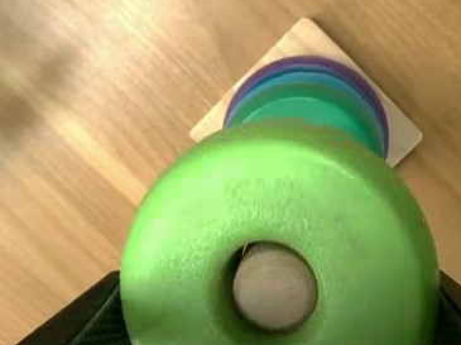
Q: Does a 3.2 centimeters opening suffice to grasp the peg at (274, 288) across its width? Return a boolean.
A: true
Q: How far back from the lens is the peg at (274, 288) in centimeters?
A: about 8 centimeters
